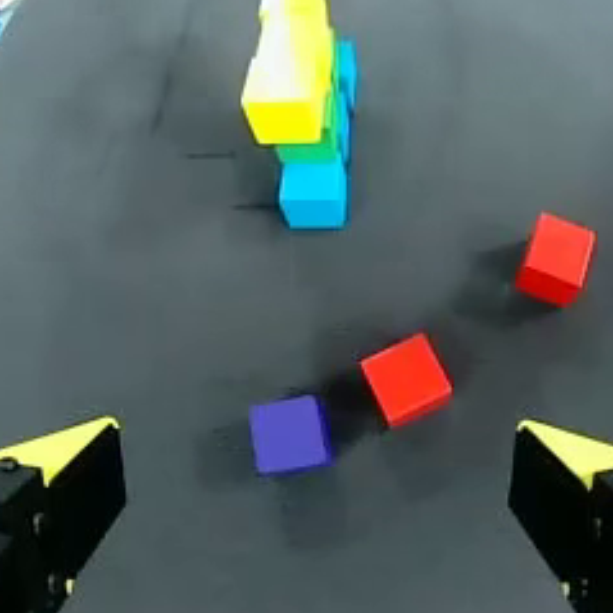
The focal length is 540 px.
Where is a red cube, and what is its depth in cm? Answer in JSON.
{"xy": [406, 375], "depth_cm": 22.5}
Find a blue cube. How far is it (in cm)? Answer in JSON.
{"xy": [309, 183], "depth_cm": 27.3}
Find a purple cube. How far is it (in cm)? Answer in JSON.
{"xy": [285, 427], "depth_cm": 22.1}
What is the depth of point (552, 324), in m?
0.251
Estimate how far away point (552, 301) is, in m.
0.254
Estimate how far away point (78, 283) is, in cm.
30.4
